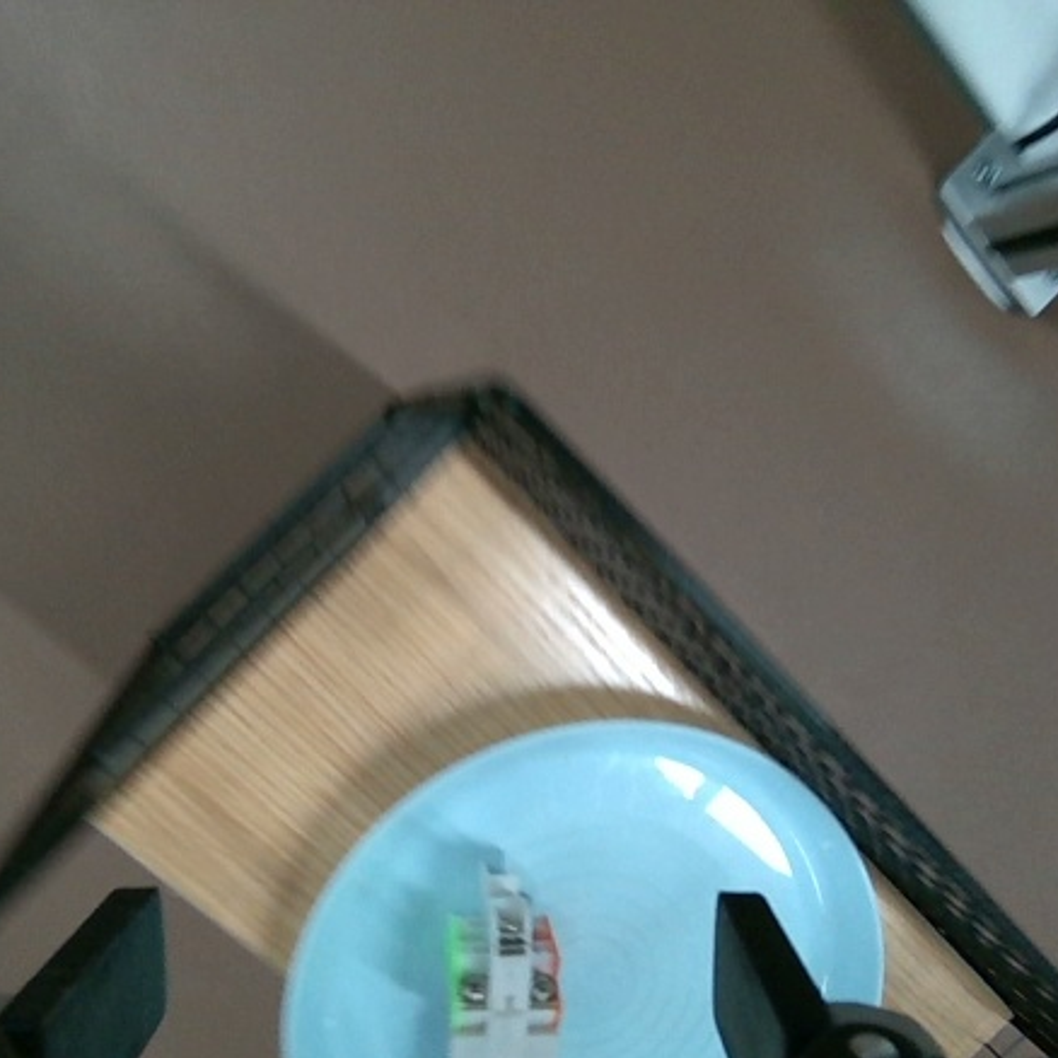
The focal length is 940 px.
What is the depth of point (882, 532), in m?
0.454
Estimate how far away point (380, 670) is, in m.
0.265
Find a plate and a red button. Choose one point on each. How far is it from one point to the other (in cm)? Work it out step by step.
Plate: at (684, 846), depth ≈ 28.5 cm
Red button: at (503, 1006), depth ≈ 27.5 cm
Gap in the image plane ≈ 7.1 cm
Depth gap = 28.5 − 27.5 = 1.0 cm
Distance = √(gap in the image plane² + depth gap²) = √(7.1² + 1.0²) = 7.2 cm
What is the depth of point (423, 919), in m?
0.276
